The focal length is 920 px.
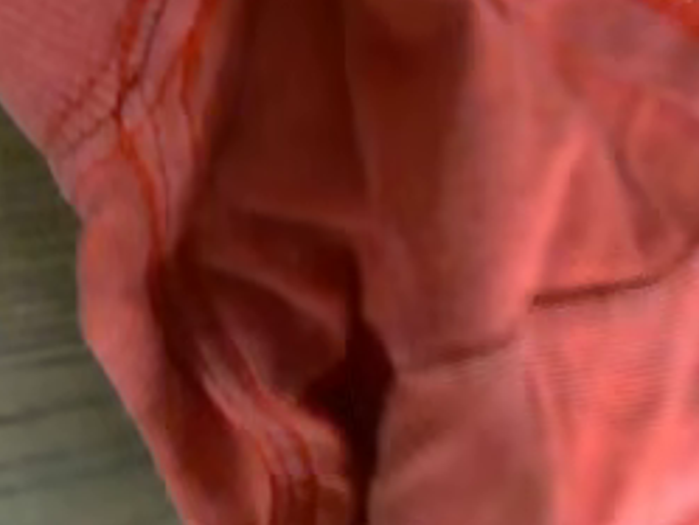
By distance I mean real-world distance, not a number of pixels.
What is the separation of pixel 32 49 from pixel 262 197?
0.103 feet

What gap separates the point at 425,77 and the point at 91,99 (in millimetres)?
39

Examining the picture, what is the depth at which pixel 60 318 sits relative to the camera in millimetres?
121

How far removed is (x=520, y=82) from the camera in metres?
0.112

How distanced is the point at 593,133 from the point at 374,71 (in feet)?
0.095

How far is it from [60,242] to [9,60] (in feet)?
0.083

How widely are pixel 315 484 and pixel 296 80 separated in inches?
2.02

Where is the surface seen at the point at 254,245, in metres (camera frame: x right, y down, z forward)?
(-0.012, -0.002, 0.114)

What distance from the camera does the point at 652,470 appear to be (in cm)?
12.4

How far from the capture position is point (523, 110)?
0.113 metres

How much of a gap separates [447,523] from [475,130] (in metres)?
0.050

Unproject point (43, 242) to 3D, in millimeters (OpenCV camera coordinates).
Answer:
(-39, -2, 118)

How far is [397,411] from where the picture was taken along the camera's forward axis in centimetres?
11.5

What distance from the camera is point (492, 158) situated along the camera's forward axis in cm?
11.2

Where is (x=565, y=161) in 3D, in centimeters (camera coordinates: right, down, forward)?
(2.7, -1.3, 11.6)

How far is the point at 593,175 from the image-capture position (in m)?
0.118

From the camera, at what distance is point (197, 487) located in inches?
4.58

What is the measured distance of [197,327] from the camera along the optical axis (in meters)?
0.114
